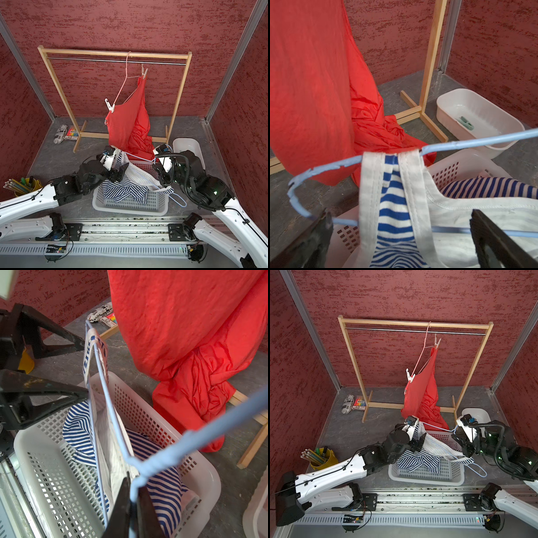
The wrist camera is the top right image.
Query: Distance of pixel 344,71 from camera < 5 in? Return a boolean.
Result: False
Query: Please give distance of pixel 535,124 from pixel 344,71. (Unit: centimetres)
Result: ~68.2 cm
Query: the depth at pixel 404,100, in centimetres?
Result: ~59.6 cm
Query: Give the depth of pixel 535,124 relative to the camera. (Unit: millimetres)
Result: ~578 mm
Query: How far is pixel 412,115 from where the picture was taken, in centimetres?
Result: ~51.2 cm
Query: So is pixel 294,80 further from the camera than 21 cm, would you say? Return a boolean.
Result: False
